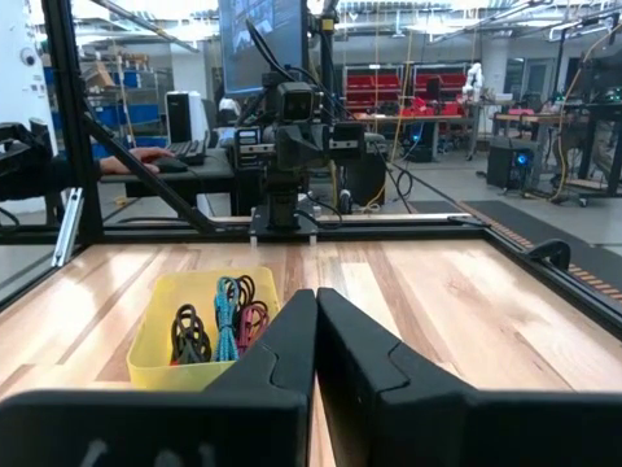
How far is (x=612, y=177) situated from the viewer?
4.31 metres

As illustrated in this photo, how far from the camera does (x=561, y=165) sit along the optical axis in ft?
14.92

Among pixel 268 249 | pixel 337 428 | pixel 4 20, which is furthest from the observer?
pixel 4 20

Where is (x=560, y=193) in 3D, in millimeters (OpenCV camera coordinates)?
(2506, -398, 4437)

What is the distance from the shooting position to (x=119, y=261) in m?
0.68

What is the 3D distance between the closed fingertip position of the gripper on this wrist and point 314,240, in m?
0.66

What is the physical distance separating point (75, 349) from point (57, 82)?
1.544ft

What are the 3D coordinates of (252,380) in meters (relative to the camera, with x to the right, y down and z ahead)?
(-0.009, 0.021, 0.060)

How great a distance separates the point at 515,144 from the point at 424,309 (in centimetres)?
483.1

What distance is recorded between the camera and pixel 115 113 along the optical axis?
460.8 centimetres

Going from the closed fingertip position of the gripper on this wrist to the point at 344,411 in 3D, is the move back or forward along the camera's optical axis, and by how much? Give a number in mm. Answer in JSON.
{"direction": "back", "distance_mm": 32}

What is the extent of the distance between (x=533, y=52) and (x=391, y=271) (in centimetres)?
536.2

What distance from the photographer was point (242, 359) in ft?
0.22

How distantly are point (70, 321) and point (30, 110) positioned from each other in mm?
3747

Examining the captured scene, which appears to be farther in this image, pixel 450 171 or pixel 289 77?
pixel 450 171

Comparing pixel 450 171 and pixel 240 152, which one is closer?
pixel 240 152

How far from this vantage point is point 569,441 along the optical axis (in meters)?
0.04

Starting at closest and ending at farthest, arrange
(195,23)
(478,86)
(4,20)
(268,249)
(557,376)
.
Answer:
(557,376)
(268,249)
(4,20)
(195,23)
(478,86)

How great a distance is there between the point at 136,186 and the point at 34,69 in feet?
10.52

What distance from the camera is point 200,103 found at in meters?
1.95

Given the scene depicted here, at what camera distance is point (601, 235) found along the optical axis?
3366 mm

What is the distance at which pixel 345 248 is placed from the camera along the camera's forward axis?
0.74 meters

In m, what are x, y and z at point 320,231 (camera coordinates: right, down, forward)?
(0.016, -0.003, 0.781)

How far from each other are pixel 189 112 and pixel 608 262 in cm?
277.0

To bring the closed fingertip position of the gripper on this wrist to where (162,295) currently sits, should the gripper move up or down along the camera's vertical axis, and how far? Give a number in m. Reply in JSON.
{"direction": "down", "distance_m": 0.046}

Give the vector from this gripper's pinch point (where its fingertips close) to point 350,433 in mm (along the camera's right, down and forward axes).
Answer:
(6, 15, -36)

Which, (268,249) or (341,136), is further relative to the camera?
(268,249)
